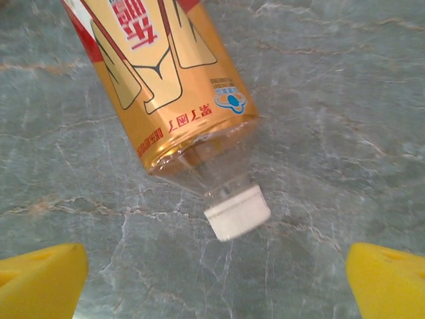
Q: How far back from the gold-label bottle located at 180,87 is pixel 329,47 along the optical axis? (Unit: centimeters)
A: 6.4 centimeters.
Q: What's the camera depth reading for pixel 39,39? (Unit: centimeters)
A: I'd estimate 19.3 centimeters.
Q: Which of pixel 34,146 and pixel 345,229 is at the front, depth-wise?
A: pixel 345,229
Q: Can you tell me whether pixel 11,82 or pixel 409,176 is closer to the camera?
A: pixel 409,176
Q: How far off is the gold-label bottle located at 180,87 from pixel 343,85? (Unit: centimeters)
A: Just about 11.6 centimeters.
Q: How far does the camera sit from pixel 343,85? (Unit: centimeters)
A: Its depth is about 16.8 centimeters.
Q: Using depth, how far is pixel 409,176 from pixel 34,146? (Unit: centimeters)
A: Roughly 24.7 centimeters in a straight line.
